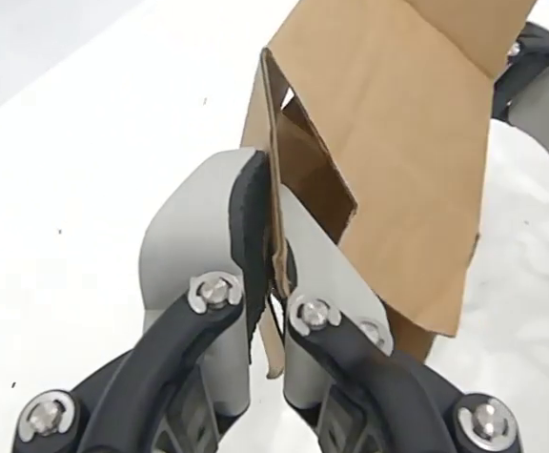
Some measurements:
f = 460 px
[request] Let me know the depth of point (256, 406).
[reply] 11.7 in.
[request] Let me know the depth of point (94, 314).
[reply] 12.4 in.
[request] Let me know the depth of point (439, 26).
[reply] 7.2 in.
